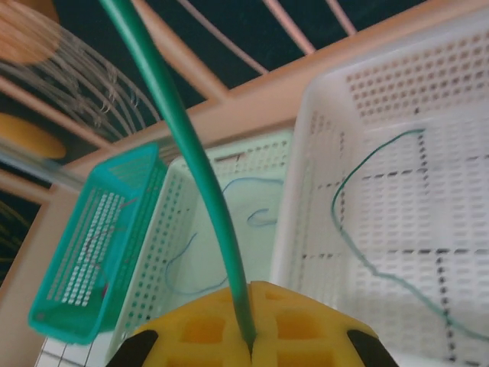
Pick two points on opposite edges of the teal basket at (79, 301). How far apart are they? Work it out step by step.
Actual size: about 34.9 cm
Opposite edges: (63, 341), (141, 147)
Size in the image = sqrt((141 - 63)^2 + (341 - 147)^2) = 209 px
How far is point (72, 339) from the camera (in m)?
0.448
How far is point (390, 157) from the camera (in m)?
0.380
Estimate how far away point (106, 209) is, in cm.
70.3
